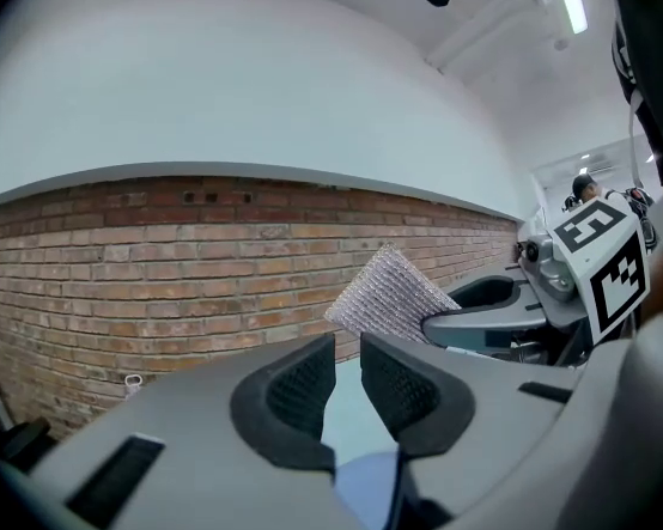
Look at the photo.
> Along the viewing direction, how far away is the scrubber at (388, 296)?
(a) 4.3 inches
(b) 3.0 inches
(c) 8.8 inches
(d) 6.2 inches
d
> what depth is the point at (254, 224) at
(a) 49.5 inches
(b) 5.2 inches
(c) 23.3 inches
(d) 11.0 inches
c
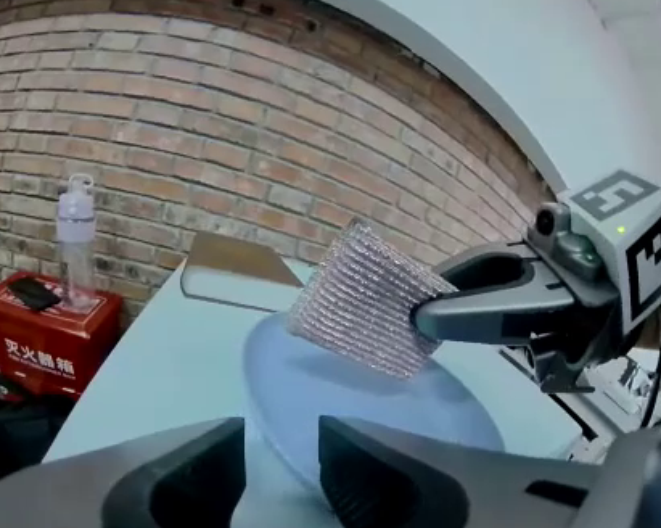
> Along the viewing direction, how far away is the bottle at (76, 231)?
(a) 3.5 inches
(b) 1.8 inches
(c) 13.3 inches
(d) 6.8 inches
c
> what depth is the scrubber at (361, 298) at
(a) 1.5 inches
(b) 3.1 inches
(c) 6.4 inches
c
